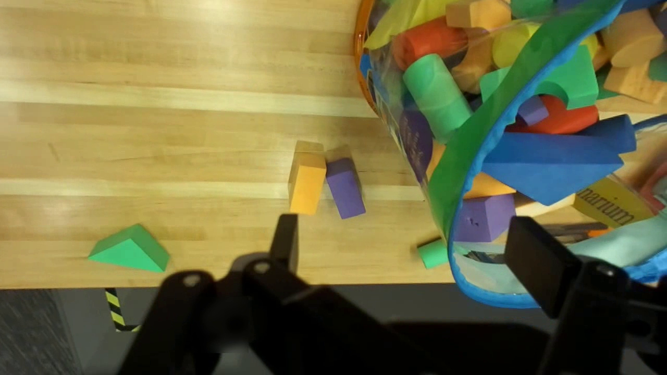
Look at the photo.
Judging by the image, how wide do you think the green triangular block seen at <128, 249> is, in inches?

Probably around 2.4 inches.

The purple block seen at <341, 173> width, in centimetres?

3.8 centimetres or so.

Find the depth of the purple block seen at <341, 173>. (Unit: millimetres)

It's 516 millimetres away.

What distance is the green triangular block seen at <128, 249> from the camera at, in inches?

21.0 inches, roughly.

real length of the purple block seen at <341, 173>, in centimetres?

8.2 centimetres, roughly.

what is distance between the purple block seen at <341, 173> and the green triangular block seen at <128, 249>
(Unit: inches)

Straight line: 12.4 inches.

